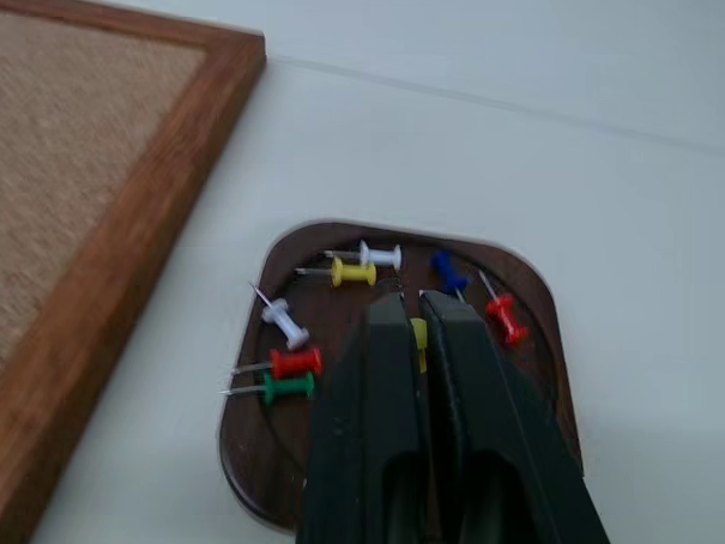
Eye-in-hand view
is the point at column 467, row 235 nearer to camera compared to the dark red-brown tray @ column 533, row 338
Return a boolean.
false
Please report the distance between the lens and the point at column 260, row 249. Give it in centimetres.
16.5 centimetres
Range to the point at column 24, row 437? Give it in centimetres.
10.5 centimetres
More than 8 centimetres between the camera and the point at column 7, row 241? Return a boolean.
true
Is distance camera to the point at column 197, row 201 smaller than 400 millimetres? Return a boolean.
true
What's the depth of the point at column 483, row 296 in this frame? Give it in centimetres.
16.3 centimetres
